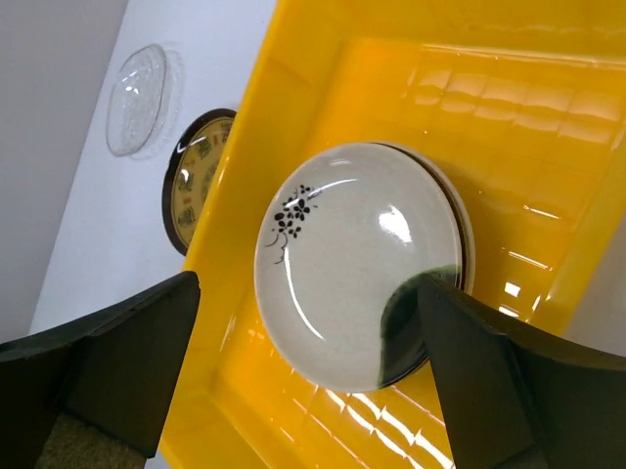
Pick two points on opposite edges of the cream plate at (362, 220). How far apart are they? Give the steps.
Real span ≈ 14.8 cm
Edges: (295, 367), (419, 163)
Apparent span = √((419 - 295)² + (367 - 163)²) = 239 px
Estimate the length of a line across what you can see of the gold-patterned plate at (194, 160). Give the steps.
Real span ≈ 14.0 cm
Edges: (168, 236), (211, 111)
Apparent span = √((211 - 168)² + (236 - 111)²) = 132 px
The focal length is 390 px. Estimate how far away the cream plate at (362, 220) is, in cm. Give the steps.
Distance = focal length · real span / apparent span = 390 · 14.8 / 239 = 24.2 cm
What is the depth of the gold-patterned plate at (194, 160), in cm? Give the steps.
Distance = focal length · real span / apparent span = 390 · 14.0 / 132 = 41.4 cm
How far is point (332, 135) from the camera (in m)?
0.308
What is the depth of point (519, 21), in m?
0.208
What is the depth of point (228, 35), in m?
0.417
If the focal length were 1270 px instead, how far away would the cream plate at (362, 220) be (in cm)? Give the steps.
Distance = focal length · real span / apparent span = 1270 · 14.8 / 239 = 78.6 cm
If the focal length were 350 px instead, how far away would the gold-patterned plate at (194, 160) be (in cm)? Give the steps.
Distance = focal length · real span / apparent span = 350 · 14.0 / 132 = 37.1 cm
